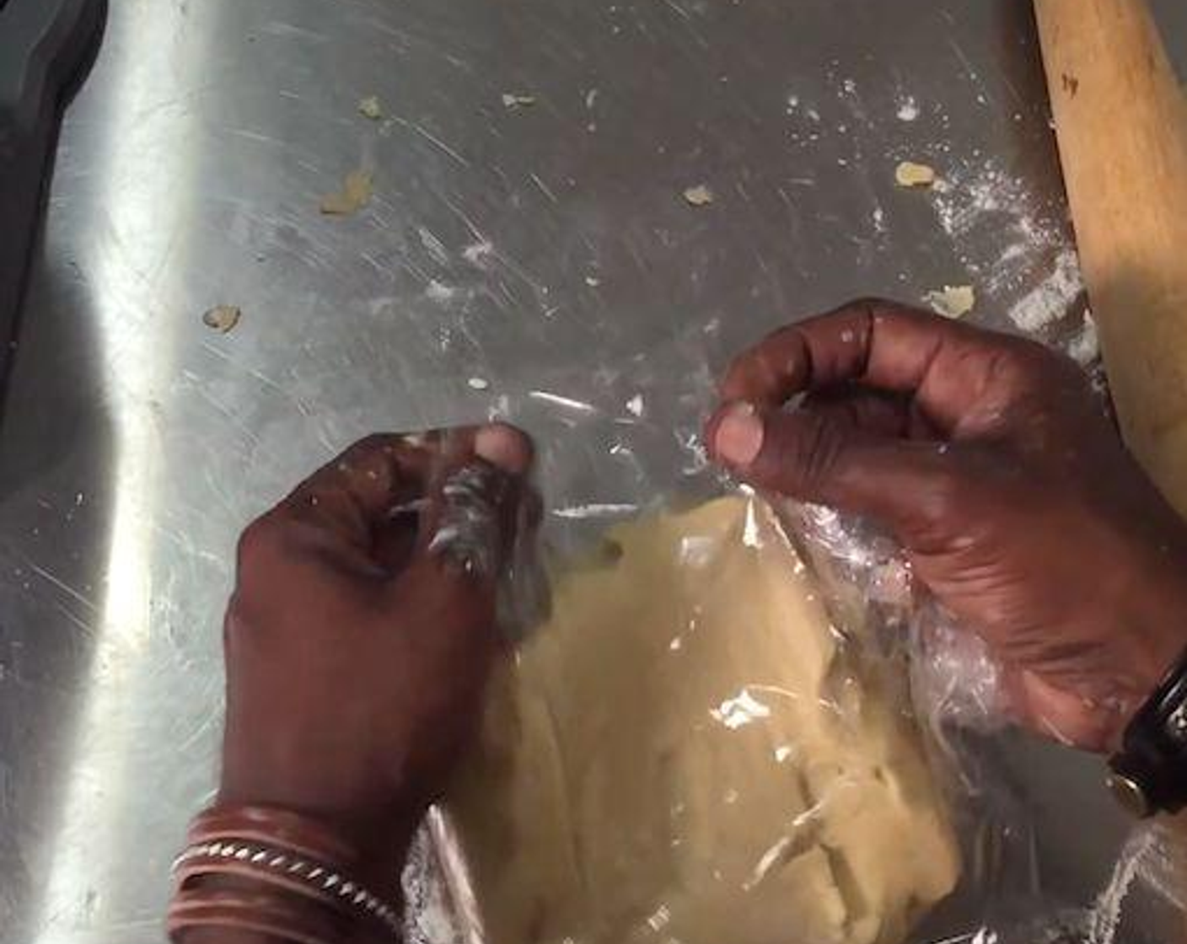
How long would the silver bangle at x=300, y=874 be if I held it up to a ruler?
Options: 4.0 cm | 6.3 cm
6.3 cm
